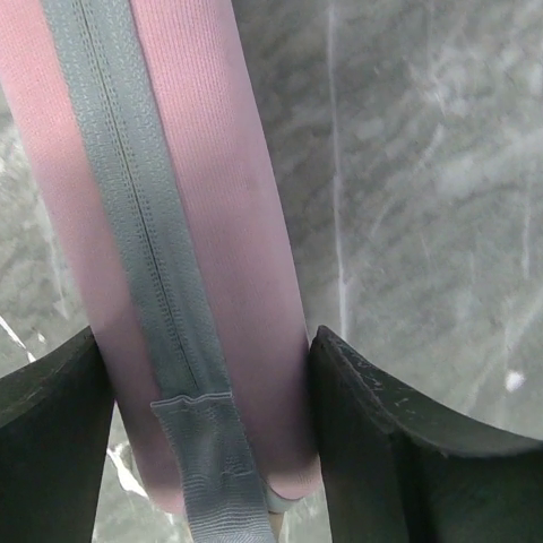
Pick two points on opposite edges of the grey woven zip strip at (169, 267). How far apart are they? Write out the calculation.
Actual size ~ 1.5 cm
Edges: (128, 279), (195, 260)
Size in the image = sqrt((195 - 128)**2 + (279 - 260)**2) = 70 px
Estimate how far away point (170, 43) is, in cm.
9.4
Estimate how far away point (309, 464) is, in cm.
12.7
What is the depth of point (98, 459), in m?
0.115
